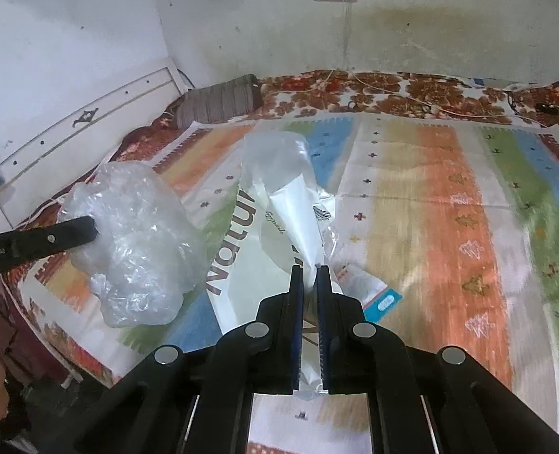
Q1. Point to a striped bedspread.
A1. (476, 212)

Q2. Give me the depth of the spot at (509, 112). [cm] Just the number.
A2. 68.4

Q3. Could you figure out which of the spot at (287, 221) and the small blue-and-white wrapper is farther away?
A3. small blue-and-white wrapper

